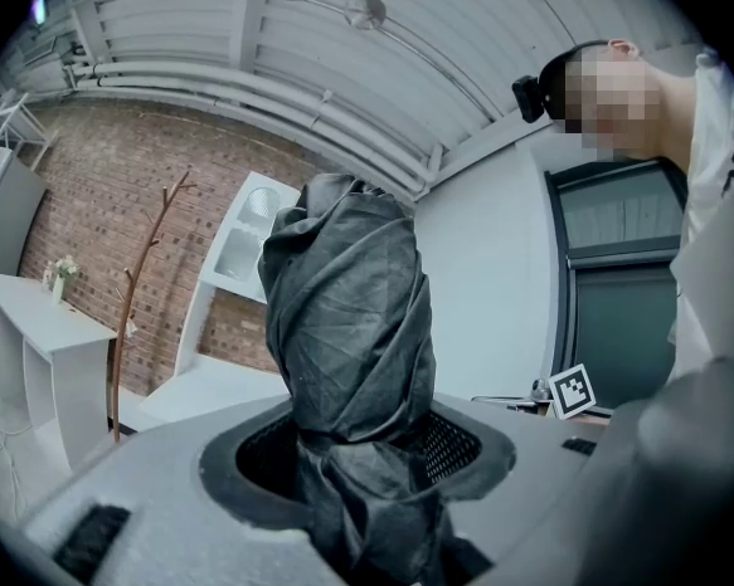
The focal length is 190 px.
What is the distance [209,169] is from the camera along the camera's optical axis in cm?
98.0

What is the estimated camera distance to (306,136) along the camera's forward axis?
3.907 ft

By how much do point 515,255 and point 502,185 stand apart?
56.7 centimetres

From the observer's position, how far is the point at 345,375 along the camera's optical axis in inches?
3.03

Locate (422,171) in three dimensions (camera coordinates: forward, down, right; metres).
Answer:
(1.307, -0.929, 0.428)

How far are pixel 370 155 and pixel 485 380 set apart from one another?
1651mm

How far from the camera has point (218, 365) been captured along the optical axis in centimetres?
91.7

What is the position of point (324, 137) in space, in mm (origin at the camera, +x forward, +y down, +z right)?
(1236, -1216, -317)

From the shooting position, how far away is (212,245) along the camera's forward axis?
76.0 cm

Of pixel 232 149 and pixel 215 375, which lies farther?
pixel 232 149

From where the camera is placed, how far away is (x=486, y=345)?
0.87 metres

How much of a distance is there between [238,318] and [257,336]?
6.61 inches

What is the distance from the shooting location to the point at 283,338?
0.287ft

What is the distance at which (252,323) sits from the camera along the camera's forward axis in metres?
1.11

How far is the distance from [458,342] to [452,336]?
0.06 metres

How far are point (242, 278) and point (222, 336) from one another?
0.49 meters

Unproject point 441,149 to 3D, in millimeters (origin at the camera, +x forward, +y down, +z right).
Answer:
(1427, -1283, 668)

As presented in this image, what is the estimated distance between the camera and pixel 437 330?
45.99 inches

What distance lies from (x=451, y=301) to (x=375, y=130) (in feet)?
5.22

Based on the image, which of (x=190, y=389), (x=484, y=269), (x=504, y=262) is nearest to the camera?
(x=190, y=389)

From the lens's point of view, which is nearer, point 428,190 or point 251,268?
point 251,268

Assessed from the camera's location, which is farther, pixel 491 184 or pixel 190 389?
pixel 491 184

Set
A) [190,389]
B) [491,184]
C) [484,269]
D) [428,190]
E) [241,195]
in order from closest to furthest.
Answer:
1. [190,389]
2. [241,195]
3. [484,269]
4. [491,184]
5. [428,190]
